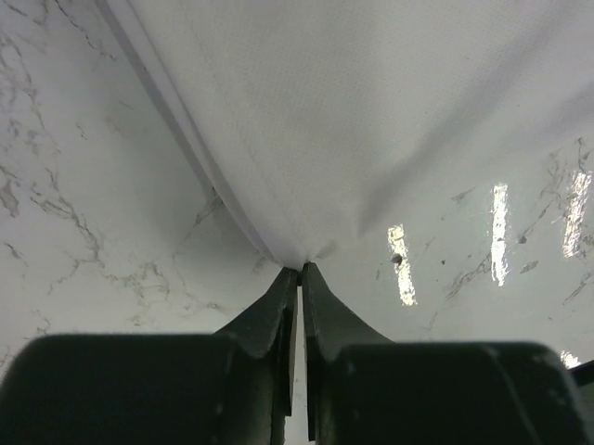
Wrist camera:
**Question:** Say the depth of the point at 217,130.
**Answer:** 12.2 centimeters

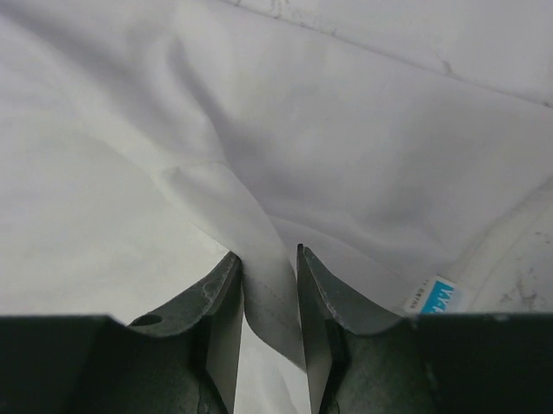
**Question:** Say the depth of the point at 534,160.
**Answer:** 16.5 centimeters

